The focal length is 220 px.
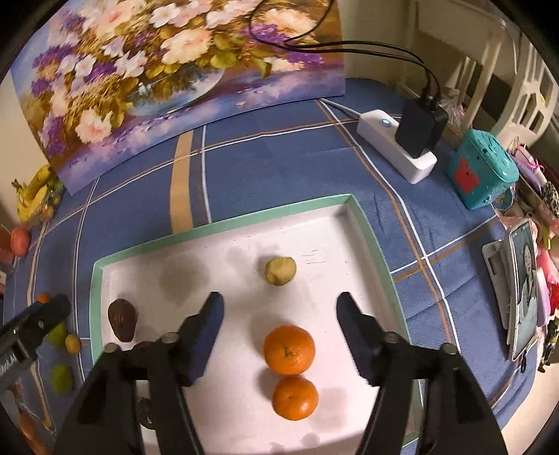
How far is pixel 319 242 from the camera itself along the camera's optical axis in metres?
0.20

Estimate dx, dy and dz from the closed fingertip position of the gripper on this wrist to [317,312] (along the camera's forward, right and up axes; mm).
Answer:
(42, 32, -24)

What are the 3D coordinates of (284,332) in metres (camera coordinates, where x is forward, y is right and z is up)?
(0.140, 0.004, -0.065)

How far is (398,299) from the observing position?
141 mm

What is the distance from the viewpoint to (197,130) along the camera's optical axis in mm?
299

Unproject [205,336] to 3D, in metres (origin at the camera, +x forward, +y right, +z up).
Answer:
(0.079, -0.030, -0.040)

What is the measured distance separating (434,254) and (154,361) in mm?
241

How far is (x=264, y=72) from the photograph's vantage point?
255mm

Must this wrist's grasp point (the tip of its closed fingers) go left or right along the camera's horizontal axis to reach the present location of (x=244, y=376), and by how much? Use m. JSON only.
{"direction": "left", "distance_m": 0.030}

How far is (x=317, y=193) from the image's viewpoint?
21.9 centimetres

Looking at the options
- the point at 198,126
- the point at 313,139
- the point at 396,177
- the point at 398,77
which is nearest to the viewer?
the point at 396,177

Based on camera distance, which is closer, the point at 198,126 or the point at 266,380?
the point at 266,380

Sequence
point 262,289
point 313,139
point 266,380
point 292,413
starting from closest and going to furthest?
point 292,413
point 266,380
point 262,289
point 313,139

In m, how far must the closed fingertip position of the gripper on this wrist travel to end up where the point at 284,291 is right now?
0.05

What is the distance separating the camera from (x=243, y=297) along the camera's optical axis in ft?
0.60

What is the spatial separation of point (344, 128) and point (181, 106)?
0.826ft

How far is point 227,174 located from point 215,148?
0.06 metres

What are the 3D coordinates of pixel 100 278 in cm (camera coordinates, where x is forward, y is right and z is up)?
(18.3, -20.7, -4.4)

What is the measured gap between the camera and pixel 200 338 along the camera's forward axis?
2.91 inches

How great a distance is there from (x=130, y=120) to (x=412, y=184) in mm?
426

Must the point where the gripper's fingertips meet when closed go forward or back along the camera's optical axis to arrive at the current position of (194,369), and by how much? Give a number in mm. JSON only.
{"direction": "back", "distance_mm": 67}

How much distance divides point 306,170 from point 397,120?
0.21 meters

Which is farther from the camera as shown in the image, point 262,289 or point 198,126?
point 198,126

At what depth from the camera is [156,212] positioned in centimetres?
22.6

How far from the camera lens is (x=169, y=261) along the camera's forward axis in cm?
20.2

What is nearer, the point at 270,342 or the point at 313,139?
the point at 270,342

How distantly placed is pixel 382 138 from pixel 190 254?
264 mm
